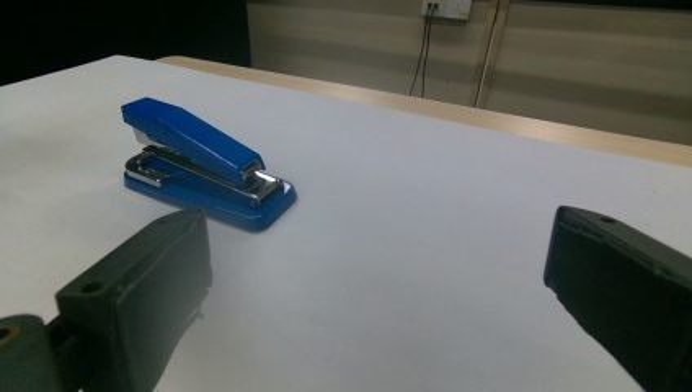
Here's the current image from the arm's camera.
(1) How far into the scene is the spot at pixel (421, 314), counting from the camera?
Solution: 7.1 in.
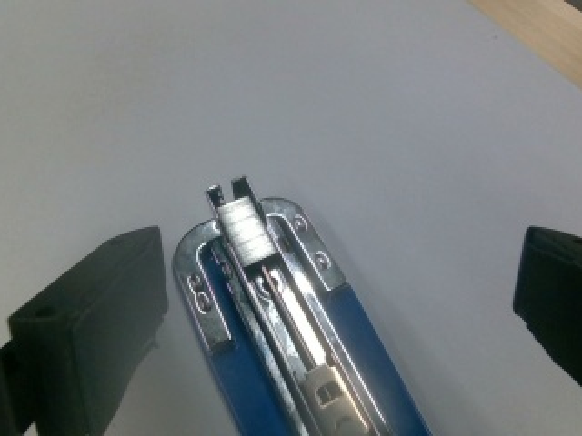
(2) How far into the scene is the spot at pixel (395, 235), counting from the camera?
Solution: 6.5 in.
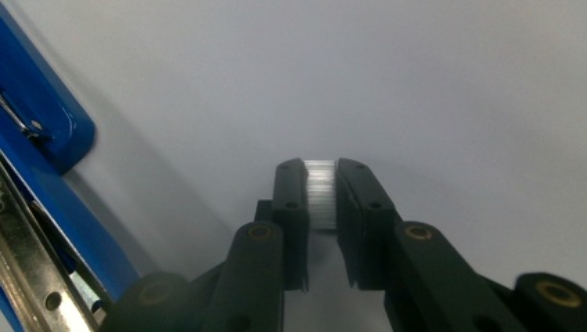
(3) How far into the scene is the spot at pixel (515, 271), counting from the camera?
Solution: 4.0 in.
